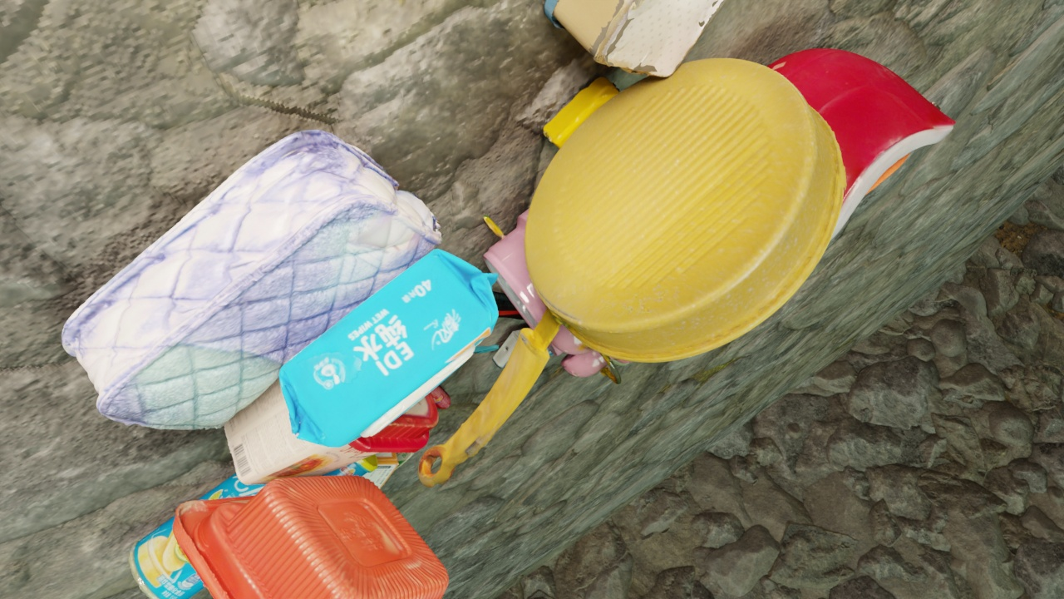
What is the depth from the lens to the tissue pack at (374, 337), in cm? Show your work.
Edge pixels: (292, 432), (492, 273)
True size across the view ≈ 15.2 cm
Size in pixels = √((492 - 292)² + (432 - 273)²) = 256 px
Focal length ≈ 760 px
Distance = focal length × true size / size in pixels = 760 × 15.2 / 256 = 45.1 cm
